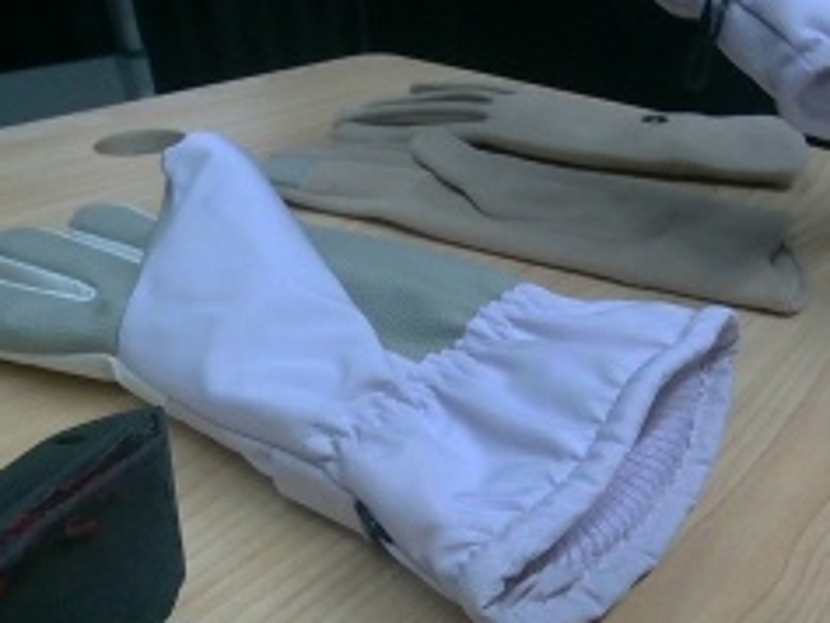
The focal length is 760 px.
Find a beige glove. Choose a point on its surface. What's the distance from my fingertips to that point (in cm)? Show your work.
Where the fingertips would meet: at (548, 457), depth ≈ 11.2 cm
Beige glove: at (646, 232), depth ≈ 30.5 cm
Forward = object depth - fingertip depth = 30.5 - 11.2 = 19.3 cm
Right of the fingertips ≈ 5.8 cm
Down from the fingertips ≈ -7.9 cm
Distance = sqrt(forward^2 + right^2 + down^2) = sqrt(19.3^2 + 5.8^2 + (-7.9)^2) = 21.6 cm
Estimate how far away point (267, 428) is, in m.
0.168
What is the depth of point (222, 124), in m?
0.449
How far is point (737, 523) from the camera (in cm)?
18.2
